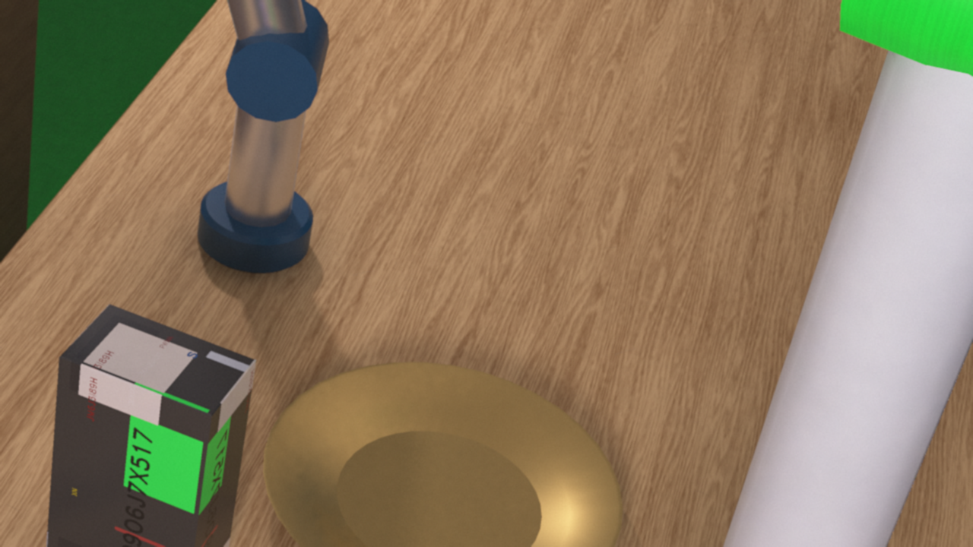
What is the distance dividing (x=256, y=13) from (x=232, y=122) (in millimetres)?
300

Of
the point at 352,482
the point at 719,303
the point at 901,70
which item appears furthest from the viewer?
the point at 719,303

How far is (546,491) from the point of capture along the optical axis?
4.477 ft

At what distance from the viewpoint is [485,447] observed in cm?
139.4

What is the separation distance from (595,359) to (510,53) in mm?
470

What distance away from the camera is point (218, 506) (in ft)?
3.947

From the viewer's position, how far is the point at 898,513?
926mm

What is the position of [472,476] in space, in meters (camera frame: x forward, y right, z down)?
(1.366, -0.010, 0.145)

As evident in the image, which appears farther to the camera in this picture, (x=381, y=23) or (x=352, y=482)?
(x=381, y=23)

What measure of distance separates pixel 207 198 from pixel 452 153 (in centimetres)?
27.2

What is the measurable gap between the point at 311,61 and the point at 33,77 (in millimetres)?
1140

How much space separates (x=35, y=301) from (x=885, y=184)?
822 millimetres

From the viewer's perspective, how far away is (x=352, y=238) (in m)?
1.580

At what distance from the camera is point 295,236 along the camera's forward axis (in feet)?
4.958

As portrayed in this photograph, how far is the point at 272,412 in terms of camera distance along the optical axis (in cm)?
138.8

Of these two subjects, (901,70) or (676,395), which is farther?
(676,395)

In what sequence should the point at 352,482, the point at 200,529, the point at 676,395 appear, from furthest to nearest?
the point at 676,395 → the point at 352,482 → the point at 200,529

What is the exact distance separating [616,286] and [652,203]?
0.139 m

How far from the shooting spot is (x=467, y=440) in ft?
4.583

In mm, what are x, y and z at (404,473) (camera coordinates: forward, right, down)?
(1355, -59, 142)

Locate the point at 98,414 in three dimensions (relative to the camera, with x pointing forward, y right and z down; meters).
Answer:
(1.151, -0.234, 0.085)

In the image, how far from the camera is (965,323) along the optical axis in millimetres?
833

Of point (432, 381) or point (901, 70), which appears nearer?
point (901, 70)
